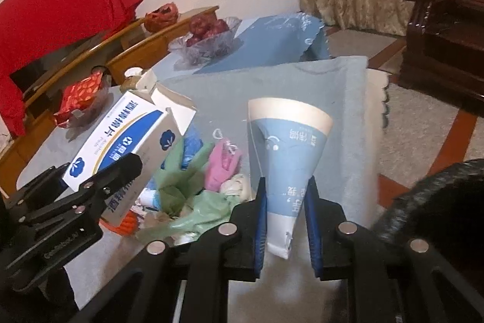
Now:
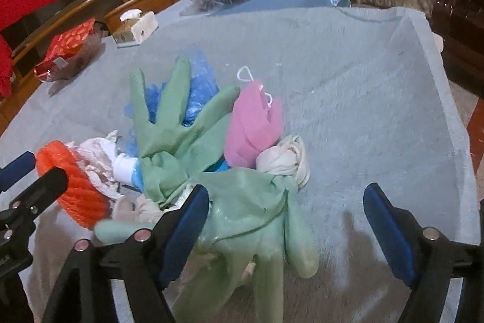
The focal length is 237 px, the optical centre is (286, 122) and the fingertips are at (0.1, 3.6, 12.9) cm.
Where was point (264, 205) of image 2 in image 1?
[218, 210]
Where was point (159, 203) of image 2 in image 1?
[170, 215]
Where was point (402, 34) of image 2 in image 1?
[336, 85]
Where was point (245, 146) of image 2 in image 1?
[214, 181]
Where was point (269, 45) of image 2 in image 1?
[242, 100]
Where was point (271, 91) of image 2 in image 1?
[237, 142]
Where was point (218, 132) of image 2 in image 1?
[202, 173]
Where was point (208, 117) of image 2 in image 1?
[196, 164]
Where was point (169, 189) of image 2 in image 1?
[175, 207]
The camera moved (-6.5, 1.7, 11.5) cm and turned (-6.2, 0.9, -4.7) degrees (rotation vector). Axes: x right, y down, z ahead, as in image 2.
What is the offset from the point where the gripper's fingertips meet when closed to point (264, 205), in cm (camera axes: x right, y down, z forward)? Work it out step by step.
Same point in image 1: (218, 210)
Lens distortion: too large to triangulate
Depth: about 10.8 cm
Right of the camera: about -1.1 cm
Down from the camera: about 3.9 cm
From the fingertips = (right, down, depth) - fingertips = (-1.1, 3.9, 10.8) - (0.1, 3.6, 12.9) = (-1.2, 0.3, -2.1) cm
Between the fingers? yes
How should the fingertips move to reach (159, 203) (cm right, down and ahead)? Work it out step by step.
Same point in image 1: (170, 215)
Lens distortion: too large to triangulate
Depth: about 14.2 cm
Right of the camera: about -8.9 cm
Down from the camera: about 5.7 cm
From the fingertips = (right, down, depth) - fingertips = (-8.9, 5.7, 14.2) - (0.1, 3.6, 12.9) = (-9.0, 2.1, 1.3) cm
Between the fingers? no
